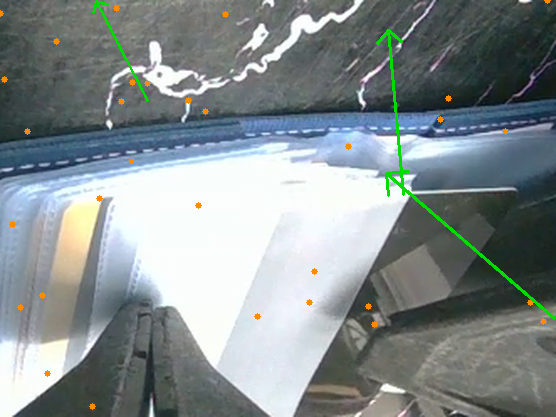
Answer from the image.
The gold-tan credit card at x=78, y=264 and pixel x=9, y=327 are 2.1 cm apart.
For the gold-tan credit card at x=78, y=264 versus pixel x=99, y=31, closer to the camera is pixel x=99, y=31.
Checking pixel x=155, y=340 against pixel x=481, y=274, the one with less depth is pixel x=155, y=340.
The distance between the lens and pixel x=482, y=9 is 14.0 cm.
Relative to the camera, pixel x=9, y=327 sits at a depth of 13.8 cm.
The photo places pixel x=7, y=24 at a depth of 9.2 cm.
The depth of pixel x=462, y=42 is 14.5 cm.
